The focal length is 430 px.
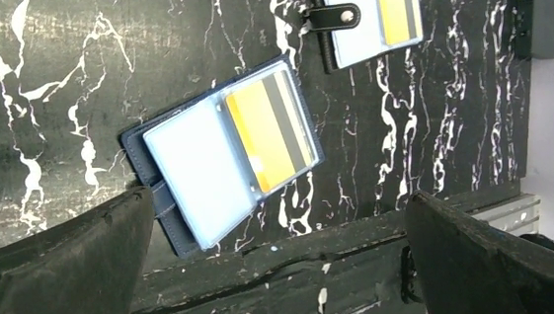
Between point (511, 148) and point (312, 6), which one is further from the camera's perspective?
point (511, 148)

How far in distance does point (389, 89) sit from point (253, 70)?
183 mm

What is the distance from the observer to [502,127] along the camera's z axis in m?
0.636

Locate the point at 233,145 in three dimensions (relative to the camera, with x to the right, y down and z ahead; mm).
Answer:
(-33, -9, 331)

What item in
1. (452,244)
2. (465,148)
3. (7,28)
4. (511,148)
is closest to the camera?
(452,244)

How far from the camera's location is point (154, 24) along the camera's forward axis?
0.294 m

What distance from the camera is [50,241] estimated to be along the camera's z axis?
0.097 meters

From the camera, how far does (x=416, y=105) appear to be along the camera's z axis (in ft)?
1.620

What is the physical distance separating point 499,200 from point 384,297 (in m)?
0.309

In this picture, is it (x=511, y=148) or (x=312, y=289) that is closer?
(x=312, y=289)

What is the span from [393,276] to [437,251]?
1.328ft

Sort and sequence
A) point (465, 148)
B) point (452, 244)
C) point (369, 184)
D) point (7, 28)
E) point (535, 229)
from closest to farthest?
point (452, 244) < point (7, 28) < point (369, 184) < point (465, 148) < point (535, 229)

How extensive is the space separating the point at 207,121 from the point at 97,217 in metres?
0.207

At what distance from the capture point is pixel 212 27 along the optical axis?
32.2cm

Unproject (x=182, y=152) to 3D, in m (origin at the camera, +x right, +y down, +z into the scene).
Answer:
(-0.066, -0.003, 0.299)

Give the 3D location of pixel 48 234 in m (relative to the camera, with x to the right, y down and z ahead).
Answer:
(-0.054, 0.018, 0.101)

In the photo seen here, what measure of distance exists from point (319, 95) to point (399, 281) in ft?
0.840

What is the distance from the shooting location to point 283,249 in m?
0.391

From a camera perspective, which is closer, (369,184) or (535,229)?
(369,184)

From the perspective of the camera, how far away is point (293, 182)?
0.386m

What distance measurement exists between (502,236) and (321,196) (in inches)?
12.28

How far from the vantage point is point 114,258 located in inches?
4.65

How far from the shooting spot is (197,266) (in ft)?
1.105
